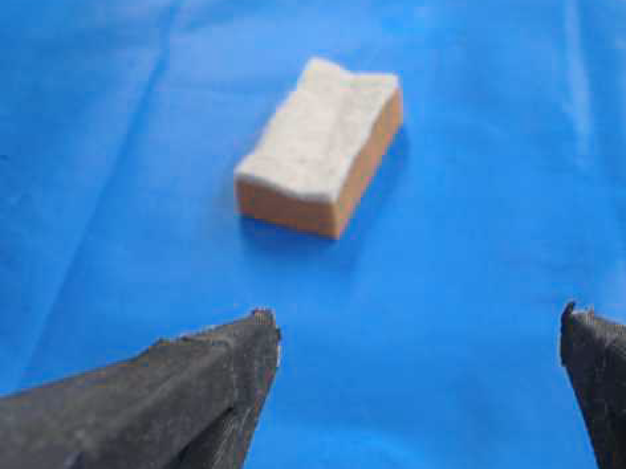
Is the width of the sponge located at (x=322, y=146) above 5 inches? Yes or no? No.
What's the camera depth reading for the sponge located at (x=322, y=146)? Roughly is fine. Approximately 17 inches.
